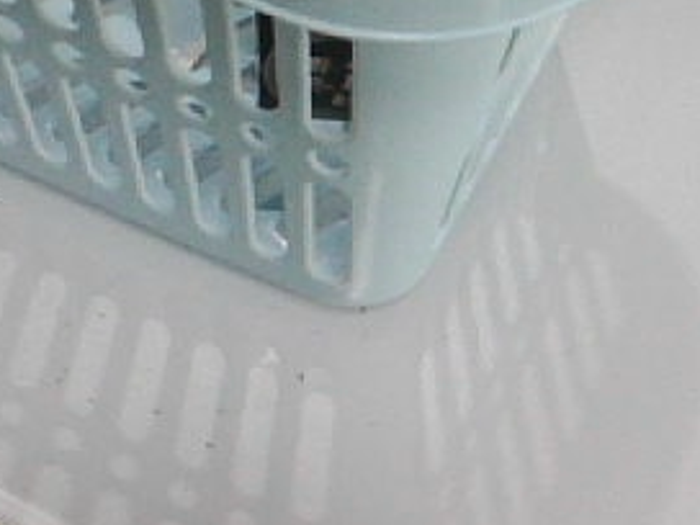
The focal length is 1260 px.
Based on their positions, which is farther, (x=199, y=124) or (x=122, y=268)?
(x=122, y=268)

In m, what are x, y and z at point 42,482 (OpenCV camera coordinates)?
(-0.091, 0.065, 0.371)

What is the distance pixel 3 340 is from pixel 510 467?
0.163m

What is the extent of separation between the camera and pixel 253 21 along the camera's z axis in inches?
11.88

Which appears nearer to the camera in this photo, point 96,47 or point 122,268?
point 96,47

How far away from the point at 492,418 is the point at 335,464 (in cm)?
5.1

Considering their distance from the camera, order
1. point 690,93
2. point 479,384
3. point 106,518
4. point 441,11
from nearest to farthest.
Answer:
point 441,11
point 106,518
point 479,384
point 690,93

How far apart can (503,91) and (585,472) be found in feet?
0.388

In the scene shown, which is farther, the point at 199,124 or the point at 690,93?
the point at 690,93

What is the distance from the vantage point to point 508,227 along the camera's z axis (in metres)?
0.431

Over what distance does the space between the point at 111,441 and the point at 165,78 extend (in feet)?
0.386

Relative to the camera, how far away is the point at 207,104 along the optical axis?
32.6 centimetres

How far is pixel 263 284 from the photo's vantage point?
1.351ft

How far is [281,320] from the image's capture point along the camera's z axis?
405 millimetres

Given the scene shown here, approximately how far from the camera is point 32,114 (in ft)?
1.264

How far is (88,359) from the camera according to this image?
0.394 m

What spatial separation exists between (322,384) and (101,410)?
2.71 inches

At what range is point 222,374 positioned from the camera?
394 mm

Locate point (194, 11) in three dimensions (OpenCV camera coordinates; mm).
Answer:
(-39, -62, 316)

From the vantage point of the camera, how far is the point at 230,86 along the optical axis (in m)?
0.313

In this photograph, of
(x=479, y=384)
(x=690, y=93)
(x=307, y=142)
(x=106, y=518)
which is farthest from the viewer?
(x=690, y=93)

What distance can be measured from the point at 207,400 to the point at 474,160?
109 millimetres

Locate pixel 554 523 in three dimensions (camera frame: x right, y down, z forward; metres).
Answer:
(0.060, 0.077, 0.373)
